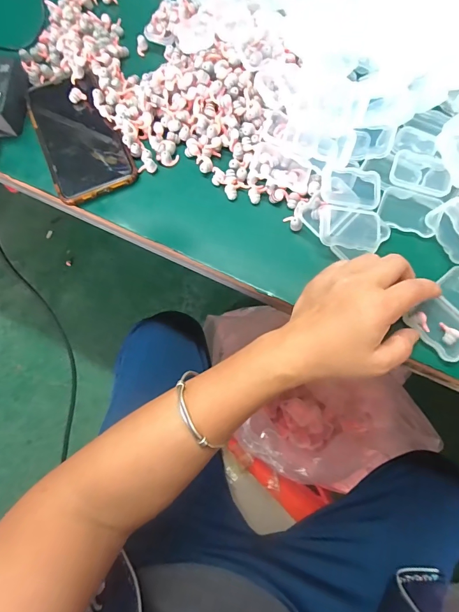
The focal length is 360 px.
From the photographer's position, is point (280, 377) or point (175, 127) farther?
point (175, 127)

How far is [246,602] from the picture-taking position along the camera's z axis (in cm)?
32.4

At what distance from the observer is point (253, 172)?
1.155 ft

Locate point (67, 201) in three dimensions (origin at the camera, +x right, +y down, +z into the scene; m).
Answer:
(-0.155, -0.101, 0.346)

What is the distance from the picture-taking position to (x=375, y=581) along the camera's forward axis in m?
0.377

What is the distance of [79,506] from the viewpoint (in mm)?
234

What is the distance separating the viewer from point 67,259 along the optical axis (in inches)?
43.03

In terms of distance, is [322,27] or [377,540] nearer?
[322,27]

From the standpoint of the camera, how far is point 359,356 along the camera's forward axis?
0.263m

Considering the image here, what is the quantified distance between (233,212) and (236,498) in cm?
36.6

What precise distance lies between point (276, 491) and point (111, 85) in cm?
54.0

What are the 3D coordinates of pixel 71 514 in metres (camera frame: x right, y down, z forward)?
(-0.102, 0.135, 0.232)

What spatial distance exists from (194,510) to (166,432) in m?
0.203

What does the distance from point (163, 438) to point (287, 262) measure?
0.186m

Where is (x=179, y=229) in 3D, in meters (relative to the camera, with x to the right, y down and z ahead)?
(-0.048, -0.074, 0.346)

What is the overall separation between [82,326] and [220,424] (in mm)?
944

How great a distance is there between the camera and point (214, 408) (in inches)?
10.30

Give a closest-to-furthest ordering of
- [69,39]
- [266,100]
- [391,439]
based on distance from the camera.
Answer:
[266,100], [69,39], [391,439]

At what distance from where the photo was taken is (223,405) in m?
0.260

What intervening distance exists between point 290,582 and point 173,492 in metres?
0.228

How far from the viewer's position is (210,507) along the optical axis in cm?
41.5

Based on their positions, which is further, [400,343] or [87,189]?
[87,189]

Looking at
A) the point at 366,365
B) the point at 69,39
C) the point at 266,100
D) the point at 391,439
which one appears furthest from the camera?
the point at 391,439
